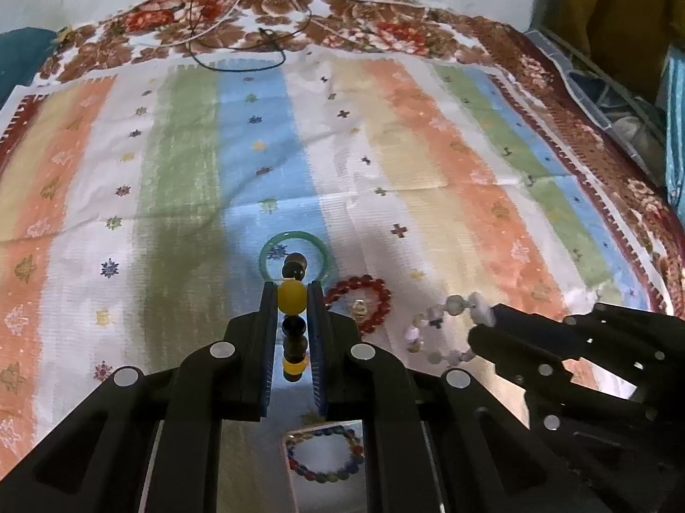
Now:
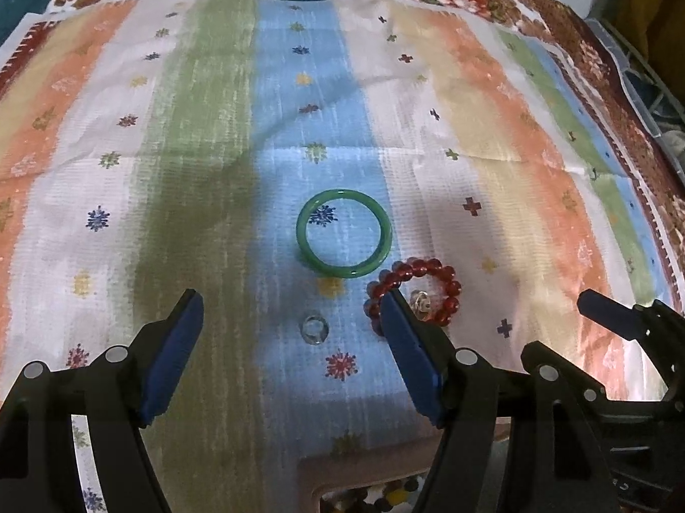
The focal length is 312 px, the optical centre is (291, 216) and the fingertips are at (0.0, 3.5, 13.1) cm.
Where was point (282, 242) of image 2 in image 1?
[249, 275]
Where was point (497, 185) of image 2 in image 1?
[423, 209]
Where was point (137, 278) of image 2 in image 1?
[145, 309]
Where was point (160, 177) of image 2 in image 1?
[155, 234]
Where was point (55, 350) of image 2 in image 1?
[84, 368]
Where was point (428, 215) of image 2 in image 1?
[361, 242]
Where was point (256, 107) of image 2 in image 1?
[222, 174]
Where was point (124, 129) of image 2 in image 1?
[121, 197]
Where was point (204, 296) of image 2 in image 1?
[195, 318]
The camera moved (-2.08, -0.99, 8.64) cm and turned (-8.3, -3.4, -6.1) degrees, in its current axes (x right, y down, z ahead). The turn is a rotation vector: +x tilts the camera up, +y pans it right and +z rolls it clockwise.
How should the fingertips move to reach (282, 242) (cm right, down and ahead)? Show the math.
Match in image 1: (249, 275)
Lens distortion: too large to triangulate
Depth ≈ 23.3 cm
Right of the camera = (x − centre x) × depth / focal length = (282 − 291) × 23.3 / 312 = -0.7 cm
Down from the camera = (y − centre y) × depth / focal length = (242 − 216) × 23.3 / 312 = 1.9 cm
From the fingertips = (right, down, depth) − fingertips = (-0.7, 1.9, 23.3) − (0.0, 3.5, 13.1) = (-0.7, -1.6, 10.2) cm
Would closing now pinch that exact spot? no
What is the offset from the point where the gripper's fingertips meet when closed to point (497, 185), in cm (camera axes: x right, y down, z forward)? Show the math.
Match in image 1: (423, 209)
Lens distortion: too large to triangulate
Depth ≈ 27.2 cm
Right of the camera ≈ 21.4 cm
Down from the camera ≈ -3.2 cm
From the fingertips = (right, down, depth) − fingertips = (21.4, -3.2, 27.2) − (0.0, 3.5, 13.1) = (21.4, -6.7, 14.1) cm
Would closing now pinch that exact spot? no
